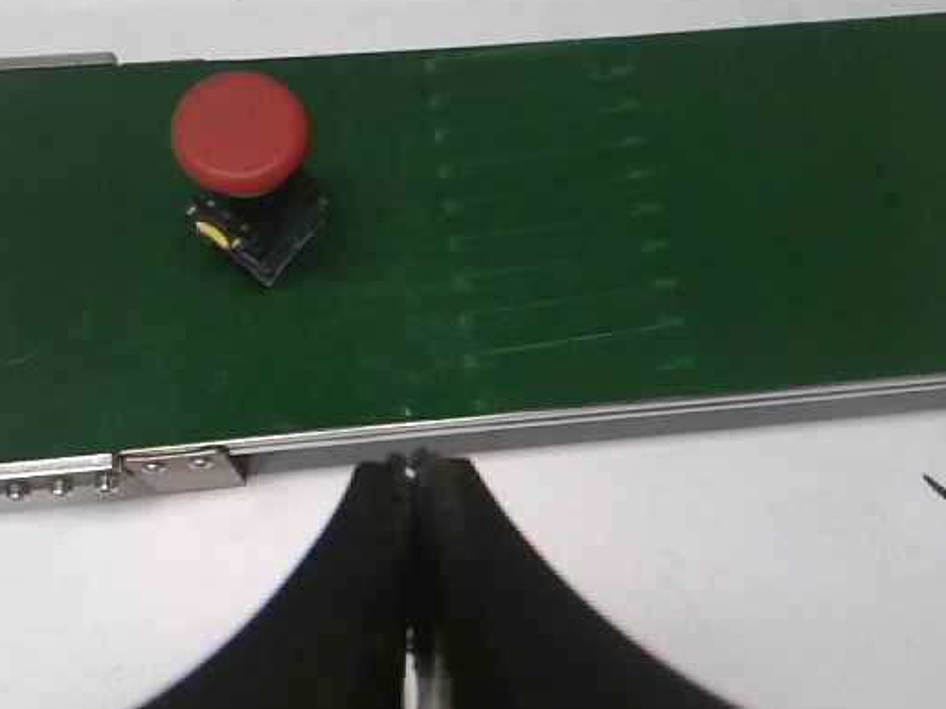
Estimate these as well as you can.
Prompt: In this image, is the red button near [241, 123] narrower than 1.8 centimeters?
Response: no

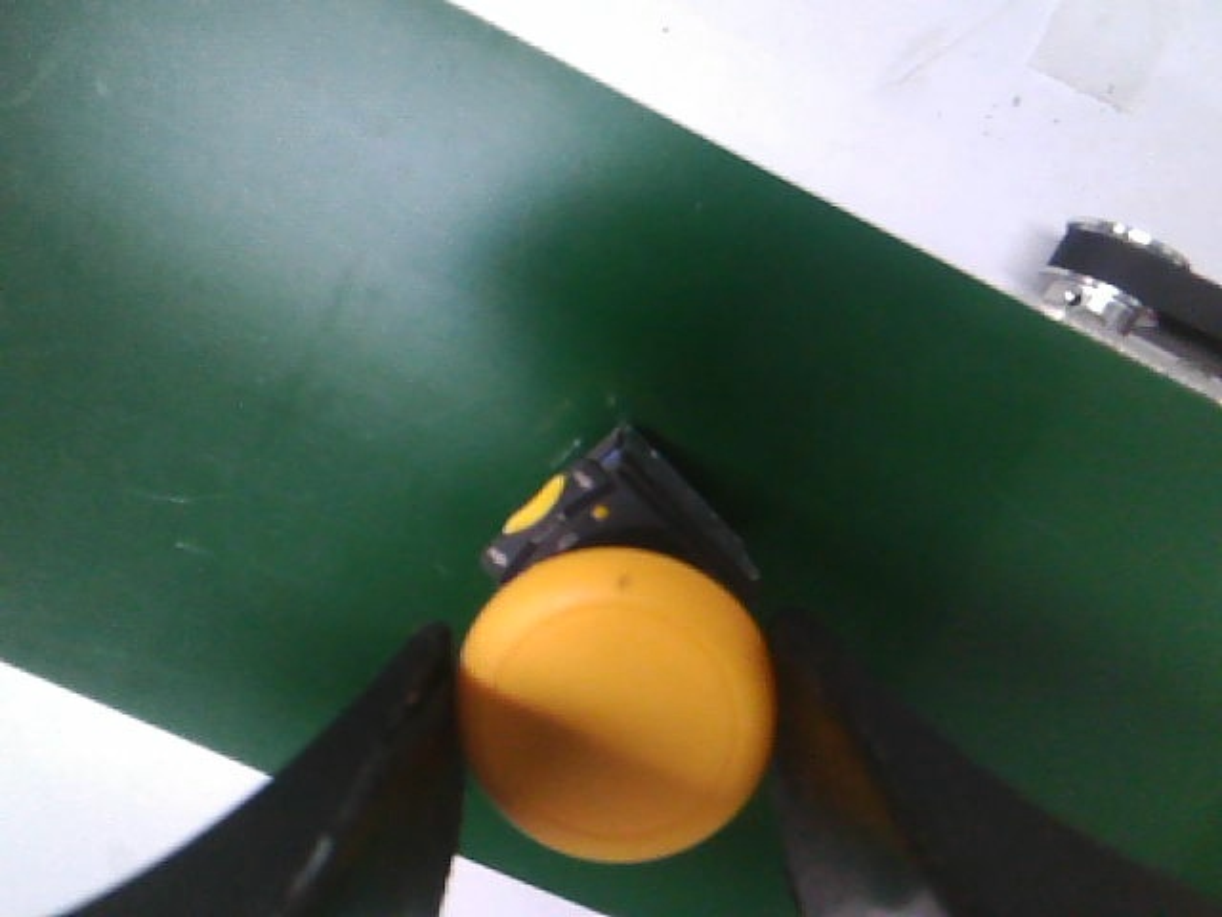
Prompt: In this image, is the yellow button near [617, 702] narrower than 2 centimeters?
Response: no

